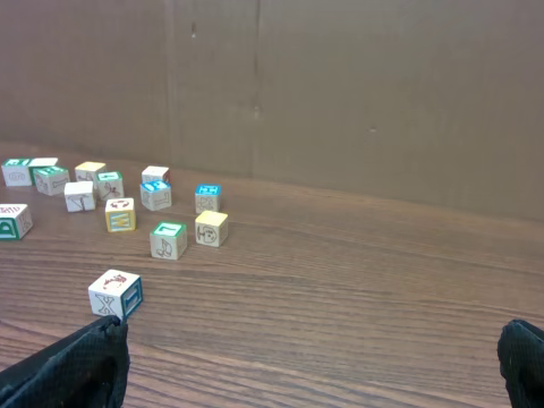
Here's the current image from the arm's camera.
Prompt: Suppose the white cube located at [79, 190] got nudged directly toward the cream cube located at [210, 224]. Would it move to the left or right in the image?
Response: right

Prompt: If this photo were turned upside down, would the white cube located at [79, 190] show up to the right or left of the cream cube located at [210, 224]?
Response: right

